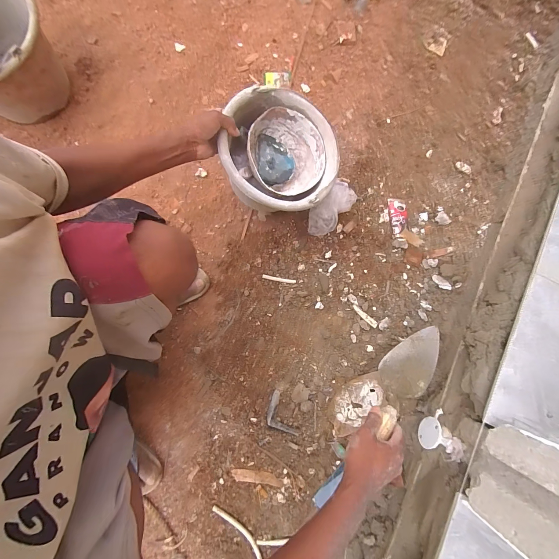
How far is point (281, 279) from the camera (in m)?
0.685
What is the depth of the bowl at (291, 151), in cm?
60.3
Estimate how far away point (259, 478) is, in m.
0.615
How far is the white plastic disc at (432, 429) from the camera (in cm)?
56.0
